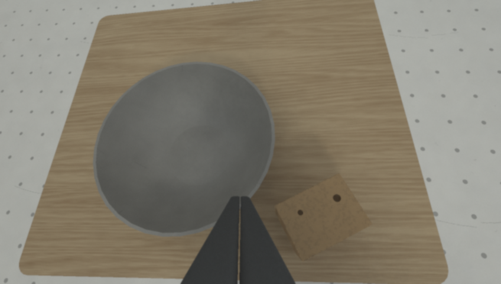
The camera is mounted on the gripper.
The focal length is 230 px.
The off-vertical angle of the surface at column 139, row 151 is 45°.
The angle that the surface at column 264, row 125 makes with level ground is 64°.
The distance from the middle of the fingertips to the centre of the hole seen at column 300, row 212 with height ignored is 40 mm.
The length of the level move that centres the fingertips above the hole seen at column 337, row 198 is 70 mm.
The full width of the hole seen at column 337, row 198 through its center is 6 mm.
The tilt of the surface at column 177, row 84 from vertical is 28°.
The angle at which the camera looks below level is 68°.
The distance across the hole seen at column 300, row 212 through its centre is 4 mm.
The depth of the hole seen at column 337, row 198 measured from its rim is 7 mm.
